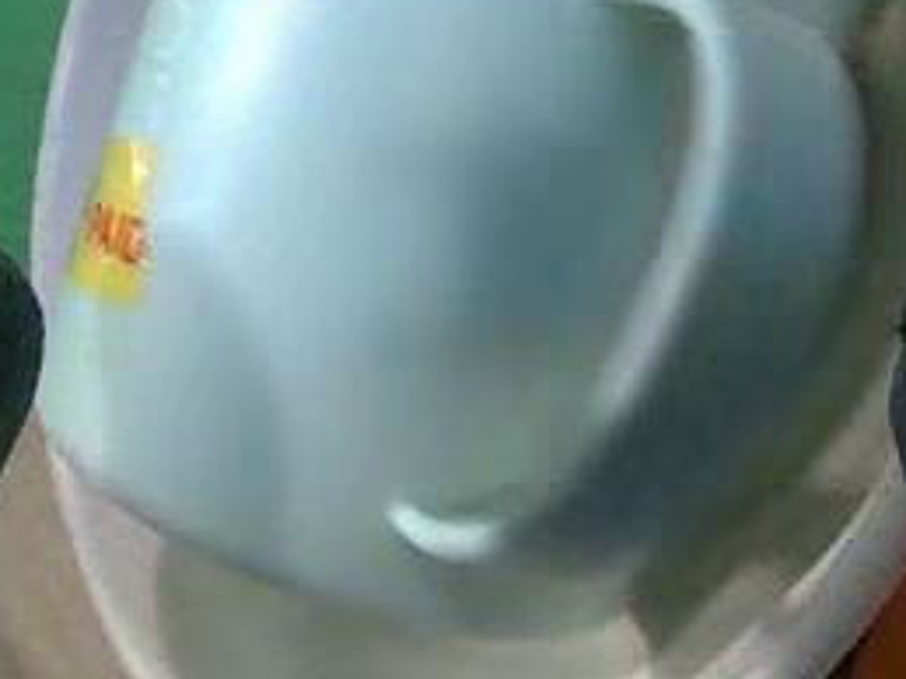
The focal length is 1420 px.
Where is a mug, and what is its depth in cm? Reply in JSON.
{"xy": [477, 218], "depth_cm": 12.6}
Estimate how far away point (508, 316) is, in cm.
12.8
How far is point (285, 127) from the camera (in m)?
0.132
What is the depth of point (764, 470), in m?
0.135
